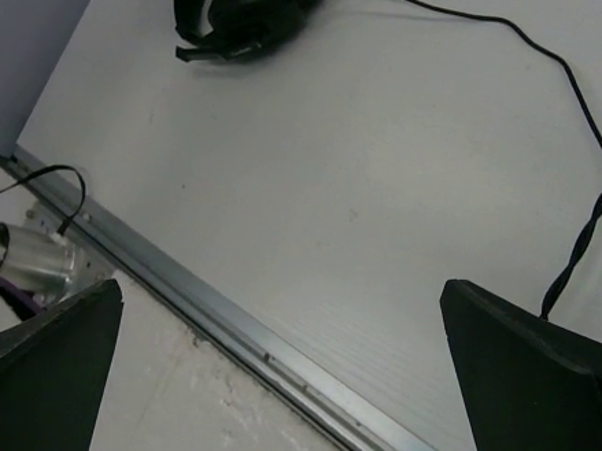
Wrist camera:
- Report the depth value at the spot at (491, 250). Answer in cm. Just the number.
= 36.8
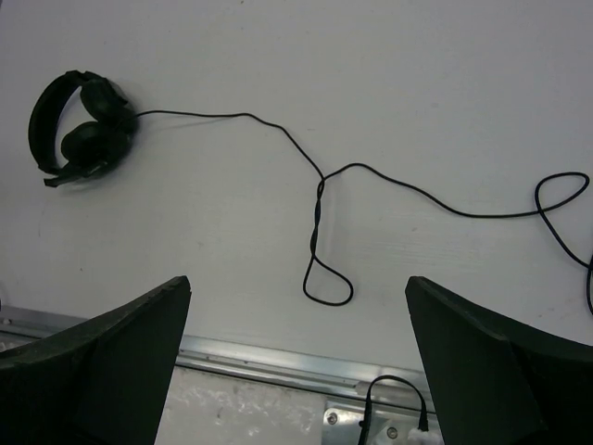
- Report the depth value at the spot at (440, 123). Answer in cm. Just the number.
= 41.5
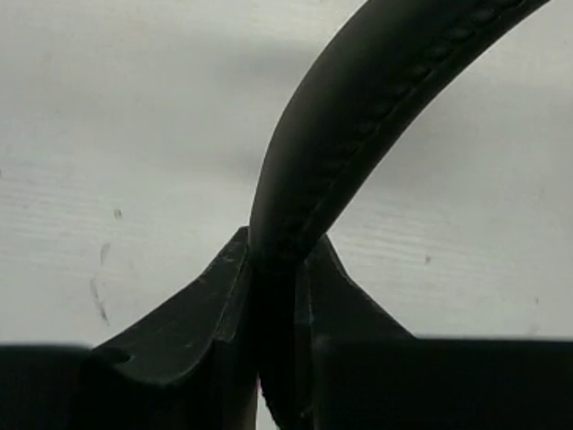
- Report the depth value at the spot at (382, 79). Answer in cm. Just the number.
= 9.7
